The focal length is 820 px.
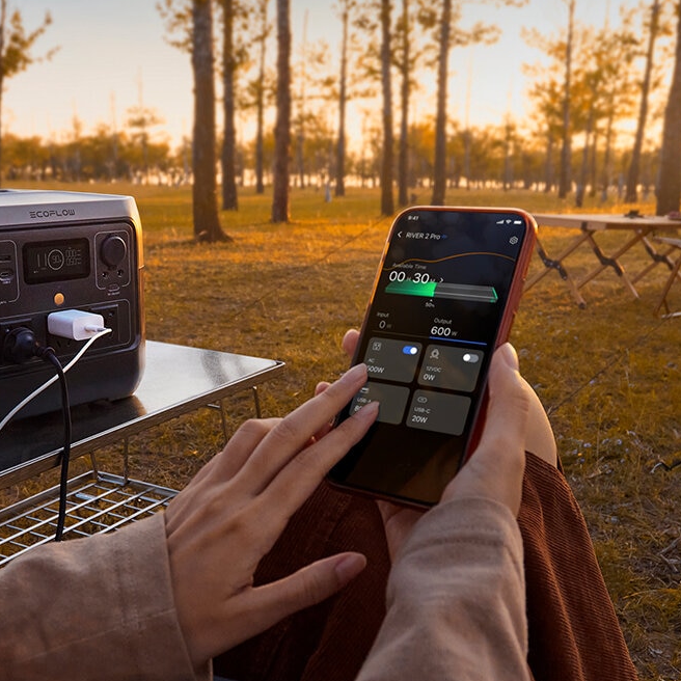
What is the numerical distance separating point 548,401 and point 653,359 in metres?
1.11

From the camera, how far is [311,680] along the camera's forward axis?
0.98m

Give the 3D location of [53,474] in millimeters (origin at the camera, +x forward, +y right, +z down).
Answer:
(2984, -1093, 510)

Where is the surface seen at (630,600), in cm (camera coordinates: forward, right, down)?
(239, 83, 75)

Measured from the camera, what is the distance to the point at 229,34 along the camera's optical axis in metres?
15.9

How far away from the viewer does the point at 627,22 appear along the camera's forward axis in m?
23.8

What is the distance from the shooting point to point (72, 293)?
4.96ft

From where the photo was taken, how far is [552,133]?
30.3 m

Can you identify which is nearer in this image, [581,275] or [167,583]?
[167,583]

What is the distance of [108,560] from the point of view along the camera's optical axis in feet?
2.57

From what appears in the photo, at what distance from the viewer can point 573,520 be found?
1.07 metres

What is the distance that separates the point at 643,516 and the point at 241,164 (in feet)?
168

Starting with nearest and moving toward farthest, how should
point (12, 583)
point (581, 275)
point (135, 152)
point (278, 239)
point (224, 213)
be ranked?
point (12, 583), point (581, 275), point (278, 239), point (224, 213), point (135, 152)

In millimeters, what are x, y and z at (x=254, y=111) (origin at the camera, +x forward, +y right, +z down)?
(28412, -2983, -7732)

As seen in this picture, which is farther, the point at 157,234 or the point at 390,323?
the point at 157,234

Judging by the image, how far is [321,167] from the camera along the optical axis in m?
49.8

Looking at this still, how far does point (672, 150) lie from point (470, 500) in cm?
1139

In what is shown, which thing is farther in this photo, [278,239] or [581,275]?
[278,239]

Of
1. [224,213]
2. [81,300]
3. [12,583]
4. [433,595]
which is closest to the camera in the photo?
[433,595]

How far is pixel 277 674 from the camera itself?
1035 millimetres

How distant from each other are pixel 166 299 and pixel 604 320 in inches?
131

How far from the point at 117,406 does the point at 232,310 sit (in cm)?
453

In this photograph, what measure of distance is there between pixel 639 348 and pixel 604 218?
161 cm
